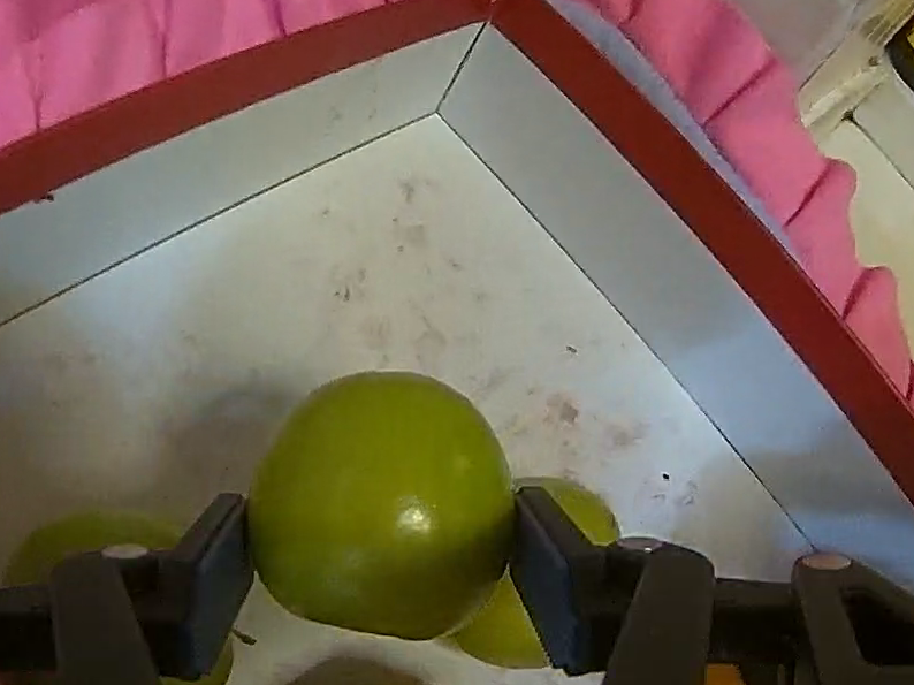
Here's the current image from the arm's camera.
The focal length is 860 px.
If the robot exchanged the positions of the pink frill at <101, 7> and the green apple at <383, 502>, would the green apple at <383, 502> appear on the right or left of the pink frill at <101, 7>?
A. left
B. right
A. left
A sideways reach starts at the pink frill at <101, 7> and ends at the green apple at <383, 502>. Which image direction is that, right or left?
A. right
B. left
A. right
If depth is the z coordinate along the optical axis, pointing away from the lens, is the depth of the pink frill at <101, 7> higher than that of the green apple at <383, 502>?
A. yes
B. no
A. yes
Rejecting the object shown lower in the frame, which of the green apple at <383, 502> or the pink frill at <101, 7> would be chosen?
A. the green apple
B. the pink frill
B. the pink frill
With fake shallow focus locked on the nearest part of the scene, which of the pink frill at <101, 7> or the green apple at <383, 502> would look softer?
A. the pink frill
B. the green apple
A. the pink frill
